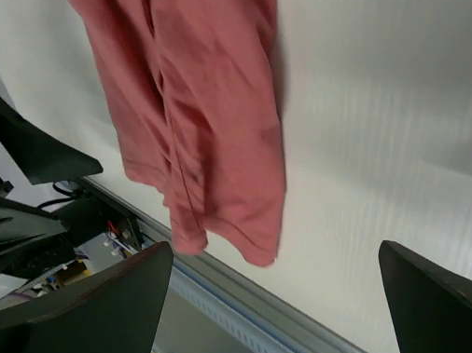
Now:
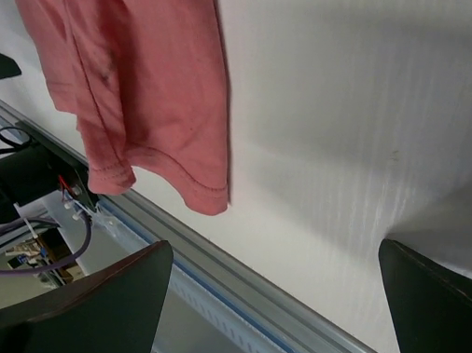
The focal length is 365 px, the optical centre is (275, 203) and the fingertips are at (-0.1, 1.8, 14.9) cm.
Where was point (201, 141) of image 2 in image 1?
[261, 218]
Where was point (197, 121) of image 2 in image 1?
[258, 205]
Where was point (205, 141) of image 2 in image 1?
[264, 219]
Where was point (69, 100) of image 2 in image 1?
[144, 174]
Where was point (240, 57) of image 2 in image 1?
[294, 171]
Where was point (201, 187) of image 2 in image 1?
[257, 248]
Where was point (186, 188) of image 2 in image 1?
[245, 248]
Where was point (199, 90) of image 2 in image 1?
[263, 187]
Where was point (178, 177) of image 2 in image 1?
[239, 239]
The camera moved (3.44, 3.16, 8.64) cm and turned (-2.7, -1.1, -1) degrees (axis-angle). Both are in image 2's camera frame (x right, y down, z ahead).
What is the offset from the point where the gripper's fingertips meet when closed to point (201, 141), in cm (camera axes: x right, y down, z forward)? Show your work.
Match in image 1: (261, 218)
Lens distortion: small
Corrected for the turn = (261, 218) rotated by (2.7, 1.1, 1) degrees = (268, 201)
Disparity in x = 268 - 201 = 67 px
Pixels from centre = 268 - 275 = -7 px
Depth = (focal length × move right - pixels from centre × move ahead) / disparity = (365 × 3.44 - (-7) × 8.64) / 67 = (1255.6 - (-60.48)) / 67 = 1316.08 / 67 = 19.6 cm
Right of the camera = (x - centre x) × depth / focal length = (201 - 275) × 19.6 / 365 = -4.0 cm
Down from the camera = (y - centre y) × depth / focal length = (141 - 203) × 19.6 / 365 = -3.3 cm
From the fingertips = (right, down, depth) - fingertips = (-4.0, -3.3, 19.6) - (-0.1, 1.8, 14.9) = (-3.9, -5.1, 4.7) cm
Between the fingers? no
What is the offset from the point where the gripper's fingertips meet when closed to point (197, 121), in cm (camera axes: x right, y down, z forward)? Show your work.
Match in image 1: (258, 205)
Lens distortion: small
Corrected for the turn = (258, 205) rotated by (2.7, 1.1, 1) degrees = (265, 188)
Disparity in x = 265 - 197 = 68 px
Pixels from centre = 265 - 275 = -10 px
Depth = (focal length × move right - pixels from centre × move ahead) / disparity = (365 × 3.44 - (-10) × 8.64) / 68 = (1255.6 - (-86.4)) / 68 = 1342 / 68 = 19.7 cm
Right of the camera = (x - centre x) × depth / focal length = (197 - 275) × 19.7 / 365 = -4.2 cm
Down from the camera = (y - centre y) × depth / focal length = (121 - 203) × 19.7 / 365 = -4.4 cm
From the fingertips = (right, down, depth) - fingertips = (-4.2, -4.4, 19.7) - (-0.1, 1.8, 14.9) = (-4.1, -6.2, 4.8) cm
Between the fingers? no
